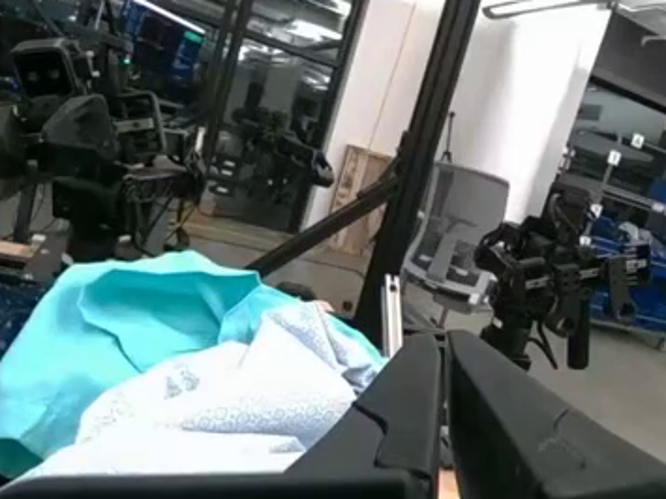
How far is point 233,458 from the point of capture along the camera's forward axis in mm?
346

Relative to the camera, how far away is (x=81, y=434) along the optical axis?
13.15 inches

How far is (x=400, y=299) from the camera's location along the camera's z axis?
2.671 feet

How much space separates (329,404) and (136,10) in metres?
3.500

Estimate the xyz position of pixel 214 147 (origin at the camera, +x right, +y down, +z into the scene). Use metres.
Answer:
(-0.469, -0.411, 2.505)

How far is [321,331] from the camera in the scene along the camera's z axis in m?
0.498

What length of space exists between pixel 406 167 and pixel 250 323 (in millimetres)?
396

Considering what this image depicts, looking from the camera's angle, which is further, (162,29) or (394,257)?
(162,29)

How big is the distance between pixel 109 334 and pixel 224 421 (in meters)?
0.105

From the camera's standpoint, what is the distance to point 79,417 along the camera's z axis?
0.363 m

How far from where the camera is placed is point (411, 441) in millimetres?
65

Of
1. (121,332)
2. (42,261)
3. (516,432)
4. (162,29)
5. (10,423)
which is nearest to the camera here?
(516,432)

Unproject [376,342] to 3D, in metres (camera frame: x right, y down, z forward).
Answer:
(0.061, 0.128, 0.838)

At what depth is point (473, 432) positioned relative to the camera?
3.19 inches

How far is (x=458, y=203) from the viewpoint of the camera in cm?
330.6

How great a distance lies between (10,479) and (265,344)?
170mm

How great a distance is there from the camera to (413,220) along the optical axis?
2.698 feet

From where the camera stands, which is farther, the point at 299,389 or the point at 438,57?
the point at 438,57

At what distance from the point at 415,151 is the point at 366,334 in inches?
10.32

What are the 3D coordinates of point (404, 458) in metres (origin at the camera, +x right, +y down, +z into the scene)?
(0.007, 0.021, 0.061)

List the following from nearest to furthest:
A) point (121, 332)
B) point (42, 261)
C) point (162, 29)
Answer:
1. point (121, 332)
2. point (42, 261)
3. point (162, 29)

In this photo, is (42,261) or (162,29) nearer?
(42,261)

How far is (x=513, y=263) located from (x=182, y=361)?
1.979 feet
